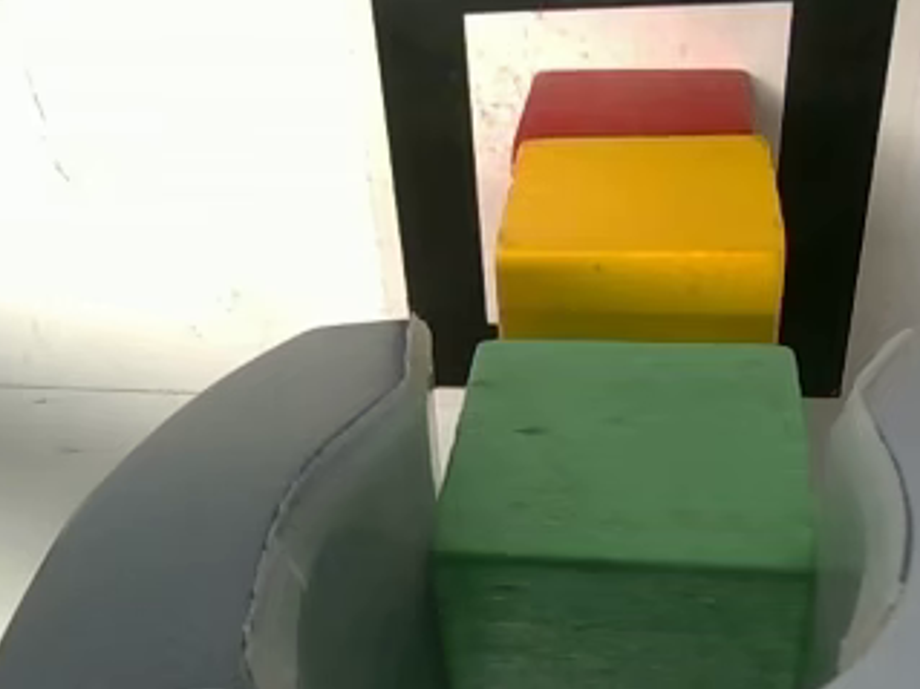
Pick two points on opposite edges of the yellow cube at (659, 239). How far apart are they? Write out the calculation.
Physical size ≈ 4.0 cm
Edge pixels: (500, 239), (783, 239)
Size in the image = 783 − 500 = 283 px
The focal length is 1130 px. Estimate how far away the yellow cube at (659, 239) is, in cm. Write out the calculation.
Depth = focal length × physical size ÷ size in the image = 1130 × 4.0 ÷ 283 = 16.0 cm
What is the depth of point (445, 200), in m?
0.242
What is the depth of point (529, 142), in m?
0.189
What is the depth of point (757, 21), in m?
0.208
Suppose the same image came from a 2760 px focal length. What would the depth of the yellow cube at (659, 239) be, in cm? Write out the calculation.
Depth = focal length × physical size ÷ size in the image = 2760 × 4.0 ÷ 283 = 39.0 cm
